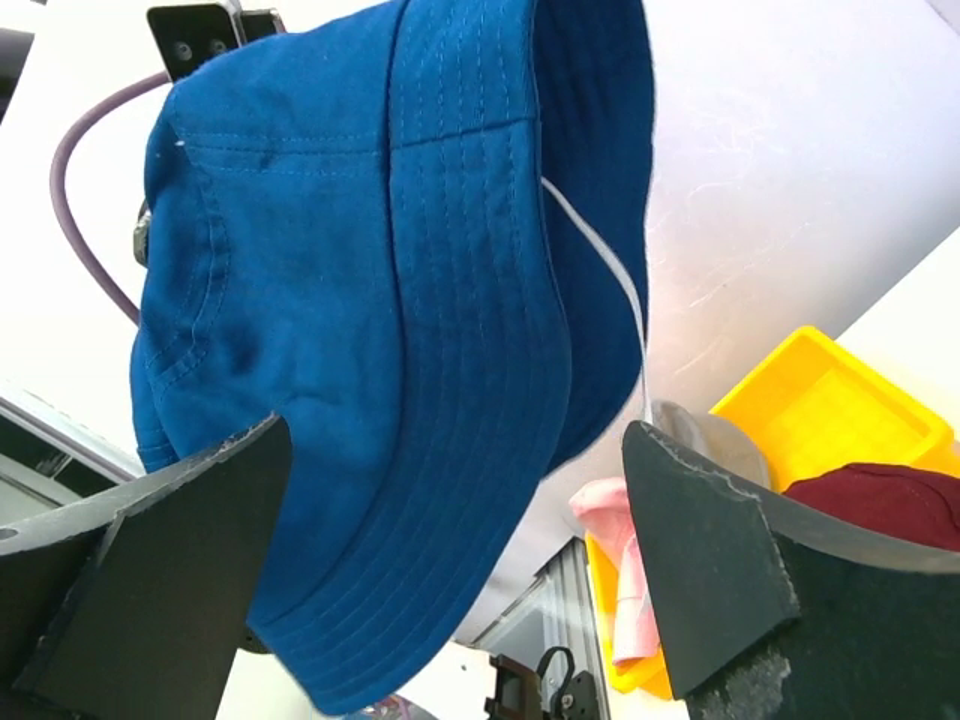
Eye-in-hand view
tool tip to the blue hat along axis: 51 millimeters.
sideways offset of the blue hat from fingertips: Left 27 millimeters.
